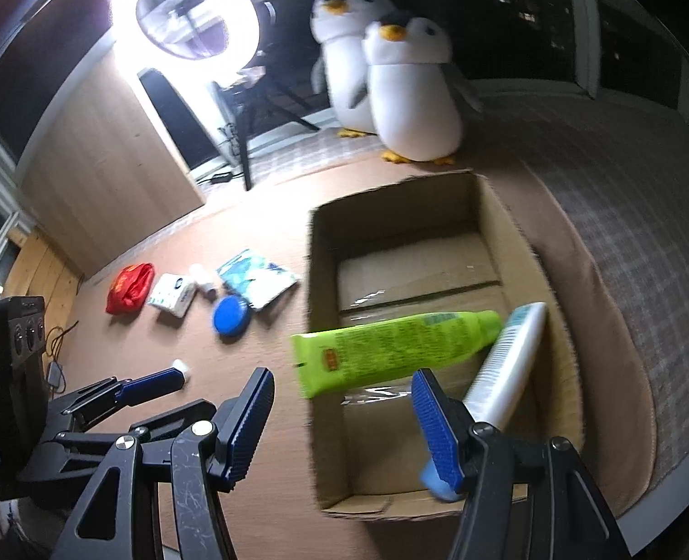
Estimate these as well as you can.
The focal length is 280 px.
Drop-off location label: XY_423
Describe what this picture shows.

Black gripper fingers with blue pads reach toward an open container holding two tubes, with small items on the surface beside it and two penguin figures behind.

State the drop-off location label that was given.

The drop-off location label is XY_423.

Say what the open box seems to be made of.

Cardboard

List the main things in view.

Box, two tubes, penguin figures, ring light, small packets, blue round object, gripper

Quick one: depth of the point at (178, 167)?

17.5 inches.

